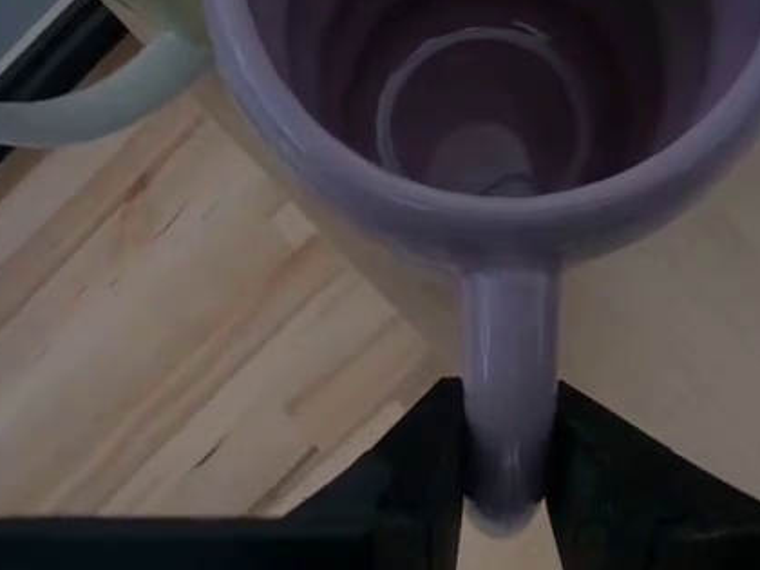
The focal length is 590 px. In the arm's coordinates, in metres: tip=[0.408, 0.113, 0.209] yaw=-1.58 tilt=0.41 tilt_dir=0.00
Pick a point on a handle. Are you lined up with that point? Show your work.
Handle: at (509, 292)
Spot straight below the gripper: (509, 412)
Offset right in the picture ≈ -0.002 m
Offset up in the picture ≈ 0.020 m
Picture right, in the arm's axes = (cos(yaw), sin(yaw)) = (cos(-1.58), sin(-1.58)) = (-0.009, -1.000)
Picture up, in the arm's axes = (-sin(yaw), cos(yaw)) = (1.000, -0.009)
Move = offset right × picture right + offset up × picture up = -0.002 × (-0.009, -1.000) + 0.020 × (1.000, -0.009) = (0.020, 0.002) m
Target = tip + move = (0.408, 0.113) + (0.020, 0.002) = (0.428, 0.115) m
Distance to move = √(0.020² + 0.002²) = 0.02010 m
Lined up (within 0.02 m)? 0.02010 ≥ 0.02, so no
